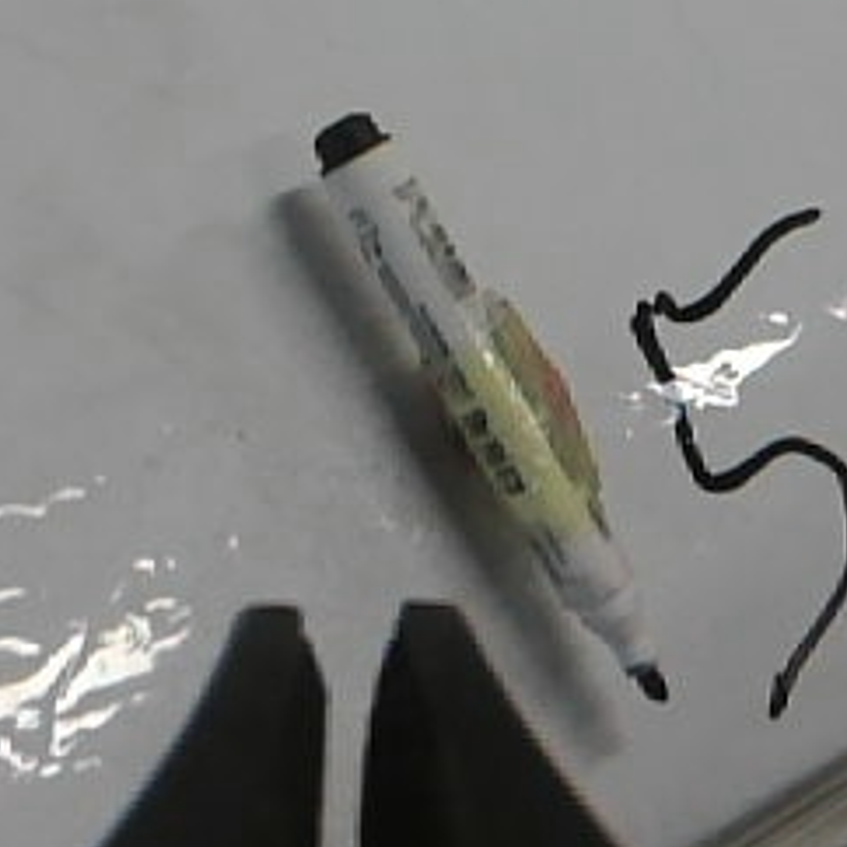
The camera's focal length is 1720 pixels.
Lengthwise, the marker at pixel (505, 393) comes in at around 12.4 centimetres.
